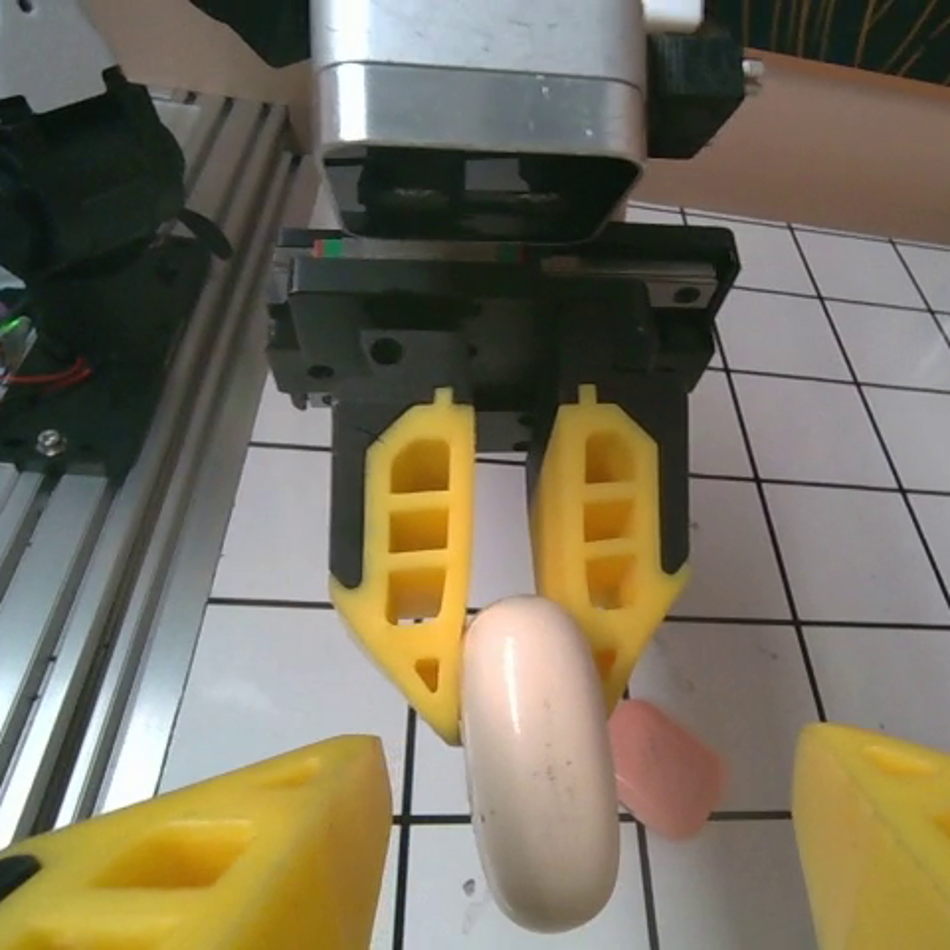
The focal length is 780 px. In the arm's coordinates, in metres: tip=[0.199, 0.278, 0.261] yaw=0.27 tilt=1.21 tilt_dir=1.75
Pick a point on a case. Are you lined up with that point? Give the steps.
Case: at (543, 794)
Spot straight below the gripper: (545, 843)
Error right in the picture ~ -0.002 m
Error up in the picture ~ 0.006 m
Picture right, in the arm's axes = (cos(yaw), sin(yaw)) = (cos(0.27), sin(0.27)) = (0.964, 0.267)
Picture up, in the arm's axes = (-sin(yaw), cos(yaw)) = (-0.267, 0.964)
Move = error right * picture right + error up * picture up = -0.002 * (0.964, 0.267) + 0.006 * (-0.267, 0.964) = (-0.004, 0.005) m
New position = tip + move = (0.199, 0.278) + (-0.004, 0.005) = (0.195, 0.283) m
Length of the move = sqrt((-0.004)**2 + 0.005**2) = 0.006 m
Lined up (within 0.02 m)? 0.006 < 0.02, so yes
